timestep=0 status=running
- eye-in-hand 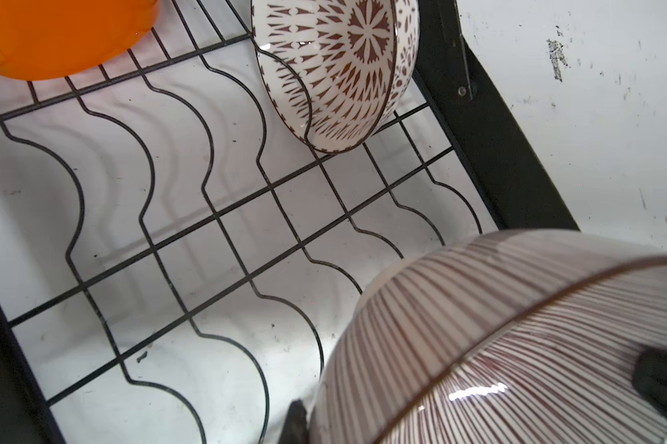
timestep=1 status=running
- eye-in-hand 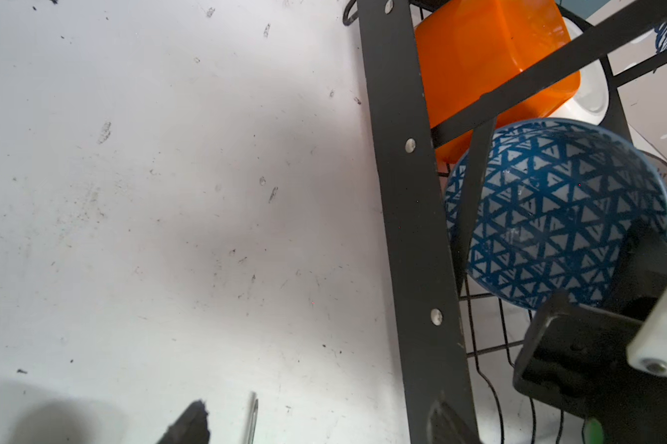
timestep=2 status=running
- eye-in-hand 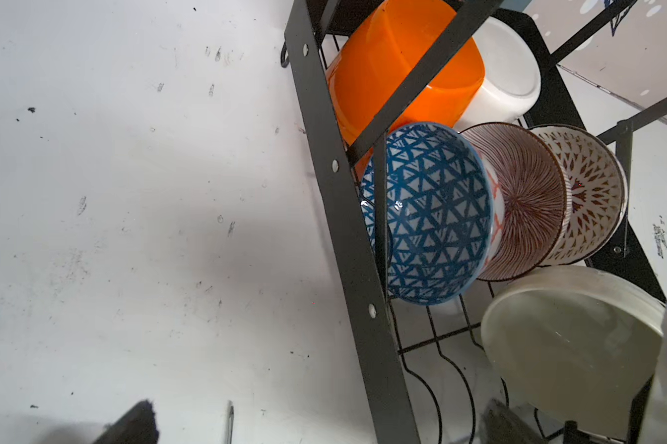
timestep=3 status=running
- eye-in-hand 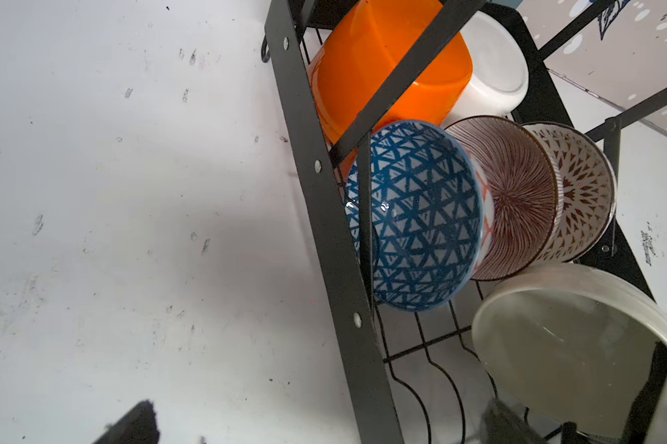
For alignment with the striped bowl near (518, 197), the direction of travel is right.
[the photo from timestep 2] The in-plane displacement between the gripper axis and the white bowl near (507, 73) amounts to 180 mm right and 66 mm up.
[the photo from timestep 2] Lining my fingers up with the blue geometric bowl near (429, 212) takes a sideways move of 82 mm right.
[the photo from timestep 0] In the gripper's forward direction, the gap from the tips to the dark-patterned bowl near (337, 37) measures 180 mm.
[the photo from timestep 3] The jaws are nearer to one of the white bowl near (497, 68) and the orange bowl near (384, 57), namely the orange bowl.
